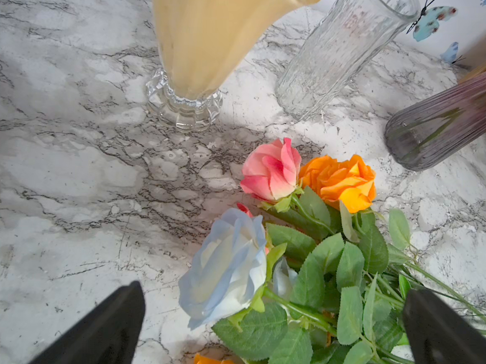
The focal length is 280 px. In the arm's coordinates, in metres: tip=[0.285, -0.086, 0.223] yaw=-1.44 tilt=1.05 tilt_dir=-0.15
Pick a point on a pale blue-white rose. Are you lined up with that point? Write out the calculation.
Pale blue-white rose: at (223, 267)
Going straight down, the gripper lands at: (199, 306)
Gap right in the image ≈ 0.012 m
Gap up in the image ≈ 0.022 m
Image right, in the arm's axes = (cos(yaw), sin(yaw)) = (cos(-1.44), sin(-1.44)) = (0.130, -0.991)
Image up, in the arm's axes = (-sin(yaw), cos(yaw)) = (0.991, 0.130)
Move = gap right * image right + gap up * image up = 0.012 * (0.130, -0.991) + 0.022 * (0.991, 0.130) = (0.023, -0.009) m
Goal = tip + move = (0.285, -0.086) + (0.023, -0.009) = (0.308, -0.095) m
Length of the move = sqrt(0.023^2 + (-0.009)^2) = 0.025 m
Lined up (within 0.02 m)? 0.025 >= 0.02, so no
